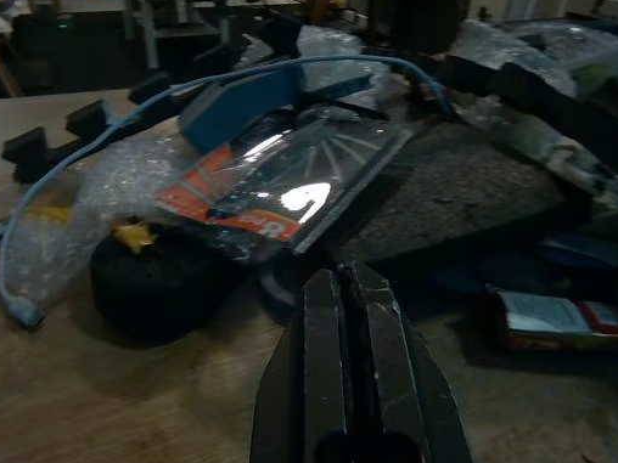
what depth is the packet located at (x=276, y=179) at
(A) 52.6 centimeters (B) 27.3 centimeters
B
What's the distance to point (x=490, y=118) from the camera position?
(A) 21.7 centimeters (B) 78.5 centimeters (C) 51.1 centimeters (D) 33.3 centimeters
D
Please tell me whether point (x=222, y=407) or point (x=473, y=89) is farther from the camera.
(A) point (x=473, y=89) (B) point (x=222, y=407)
A
Which is further off, point (x=105, y=152) or point (x=466, y=329)?
(A) point (x=466, y=329) (B) point (x=105, y=152)
B
How far off is point (x=572, y=192) from whoever took this picture?
(A) 40.2 centimeters (B) 60.6 centimeters (C) 26.7 centimeters (D) 17.7 centimeters
C
What depth would a depth sensor at the camera report for point (x=257, y=294)?
(A) 14.2 centimeters (B) 29.1 centimeters
B
what is distance between the packet located at (x=276, y=179) and point (x=105, y=152)
(A) 4.8 centimeters (B) 13.1 centimeters (C) 7.9 centimeters (D) 21.7 centimeters
B
